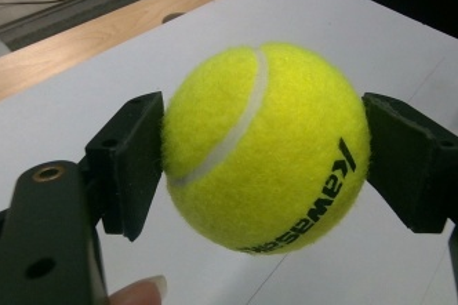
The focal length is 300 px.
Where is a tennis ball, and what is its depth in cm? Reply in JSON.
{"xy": [265, 135], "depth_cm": 7.7}
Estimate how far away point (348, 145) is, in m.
0.086
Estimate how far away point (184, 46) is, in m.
0.373
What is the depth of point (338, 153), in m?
0.083
